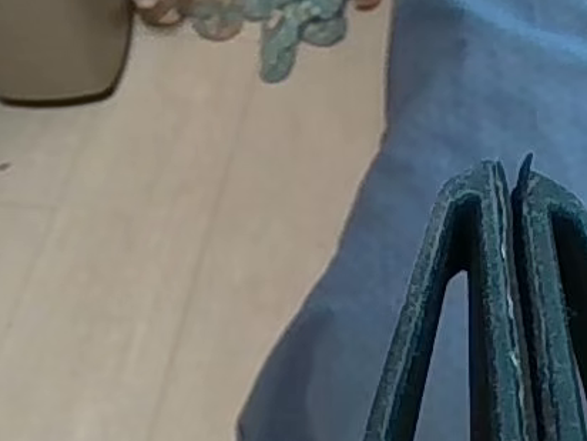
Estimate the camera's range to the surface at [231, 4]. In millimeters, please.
The depth is 1258 millimetres.
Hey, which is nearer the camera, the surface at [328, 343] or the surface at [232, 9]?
The surface at [328, 343] is closer to the camera.
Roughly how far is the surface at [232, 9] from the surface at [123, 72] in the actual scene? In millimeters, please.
165 millimetres
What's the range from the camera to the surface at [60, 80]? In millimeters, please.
1194 millimetres or so.
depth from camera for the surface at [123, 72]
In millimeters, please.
1243 millimetres from the camera.
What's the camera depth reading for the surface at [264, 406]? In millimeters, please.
525 millimetres or so.
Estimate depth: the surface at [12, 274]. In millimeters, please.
1089 millimetres from the camera.
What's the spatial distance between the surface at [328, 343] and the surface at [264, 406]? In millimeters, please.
The distance is about 91 millimetres.
